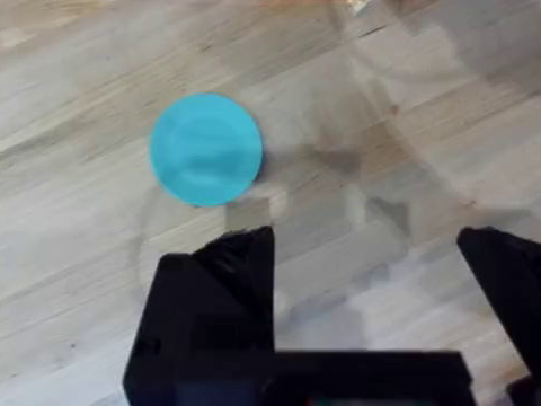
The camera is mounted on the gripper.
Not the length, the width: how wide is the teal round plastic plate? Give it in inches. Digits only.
5

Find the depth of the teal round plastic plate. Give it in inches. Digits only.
17

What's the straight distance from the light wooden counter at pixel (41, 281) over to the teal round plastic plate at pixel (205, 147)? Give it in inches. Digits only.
9

